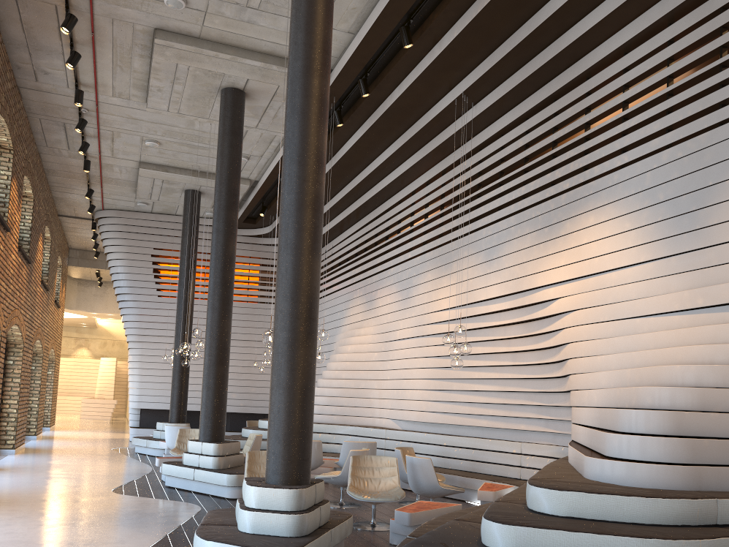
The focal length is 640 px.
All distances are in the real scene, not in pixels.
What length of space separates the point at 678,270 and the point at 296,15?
411cm

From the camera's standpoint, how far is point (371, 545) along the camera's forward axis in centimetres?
606

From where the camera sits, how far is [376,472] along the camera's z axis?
7365 millimetres

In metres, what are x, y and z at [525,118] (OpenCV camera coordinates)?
(2.14, -2.04, 8.85)

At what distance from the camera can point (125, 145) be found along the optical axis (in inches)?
506

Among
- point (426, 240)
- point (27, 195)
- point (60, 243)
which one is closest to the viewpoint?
point (426, 240)

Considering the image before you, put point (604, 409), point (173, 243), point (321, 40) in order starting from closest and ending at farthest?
point (604, 409)
point (321, 40)
point (173, 243)

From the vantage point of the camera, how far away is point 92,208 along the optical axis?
1650 centimetres

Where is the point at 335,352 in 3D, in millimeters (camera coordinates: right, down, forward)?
(-649, 1766, 14386)

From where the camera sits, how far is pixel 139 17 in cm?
859

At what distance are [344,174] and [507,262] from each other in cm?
511

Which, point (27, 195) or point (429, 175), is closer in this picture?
point (429, 175)

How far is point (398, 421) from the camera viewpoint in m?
11.3

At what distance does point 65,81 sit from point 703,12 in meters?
8.84

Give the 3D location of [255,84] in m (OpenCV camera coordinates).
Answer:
(-1.63, -2.79, 9.93)

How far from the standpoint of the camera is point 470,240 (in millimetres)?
9643

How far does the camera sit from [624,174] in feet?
22.4

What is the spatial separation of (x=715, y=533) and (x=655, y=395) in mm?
1351

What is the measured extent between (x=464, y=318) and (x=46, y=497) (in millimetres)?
6258

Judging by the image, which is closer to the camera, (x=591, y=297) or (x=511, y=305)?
(x=591, y=297)

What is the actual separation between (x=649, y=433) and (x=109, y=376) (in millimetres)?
30043

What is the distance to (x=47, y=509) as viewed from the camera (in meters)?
7.13

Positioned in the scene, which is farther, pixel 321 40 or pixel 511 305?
pixel 511 305
